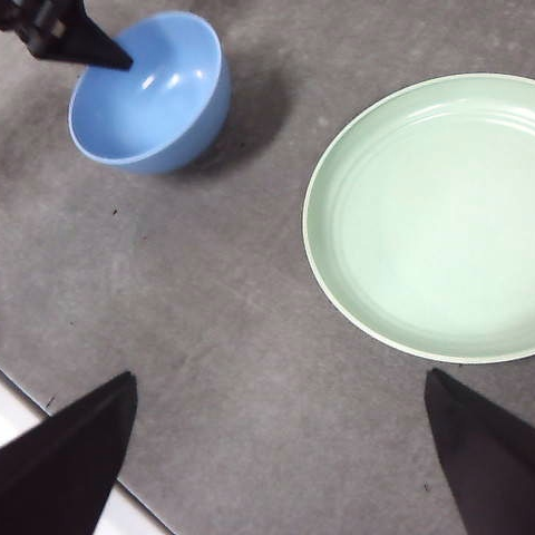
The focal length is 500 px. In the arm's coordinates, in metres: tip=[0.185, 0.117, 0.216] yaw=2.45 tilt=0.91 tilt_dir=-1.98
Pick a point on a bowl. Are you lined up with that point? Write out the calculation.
Bowl: pixel (149, 96)
Where the gripper would land if lowered vertically: (392, 471)
Offset right in the image ≈ -0.175 m
Offset up in the image ≈ 0.303 m
Image right, in the arm's axes = (cos(yaw), sin(yaw)) = (cos(2.45), sin(2.45)) = (-0.770, 0.638)
Image up, in the arm's axes = (-sin(yaw), cos(yaw)) = (-0.638, -0.770)
Move = offset right × image right + offset up × image up = -0.175 × (-0.770, 0.638) + 0.303 × (-0.638, -0.770) = (-0.059, -0.345) m
Target = tip + move = (0.185, 0.117) + (-0.059, -0.345) = (0.126, -0.228) m
Length of the move = √((-0.059)² + (-0.345)²) = 0.350 m
Lined up (within 0.02 m)? 0.350 ≥ 0.02, so no
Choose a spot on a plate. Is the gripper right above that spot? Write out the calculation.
Plate: pixel (473, 212)
Where the gripper would land if lowered vertically: (392, 471)
Offset right in the image ≈ 0.068 m
Offset up in the image ≈ 0.155 m
Image right, in the arm's axes = (cos(yaw), sin(yaw)) = (cos(2.45), sin(2.45)) = (-0.770, 0.638)
Image up, in the arm's axes = (-sin(yaw), cos(yaw)) = (-0.638, -0.770)
Move = offset right × image right + offset up × image up = 0.068 × (-0.770, 0.638) + 0.155 × (-0.638, -0.770) = (-0.151, -0.076) m
Target = tip + move = (0.185, 0.117) + (-0.151, -0.076) = (0.034, 0.041) m
Length of the move = √((-0.151)² + (-0.076)²) = 0.169 m
Lined up (within 0.02 m)? 0.169 ≥ 0.02, so no
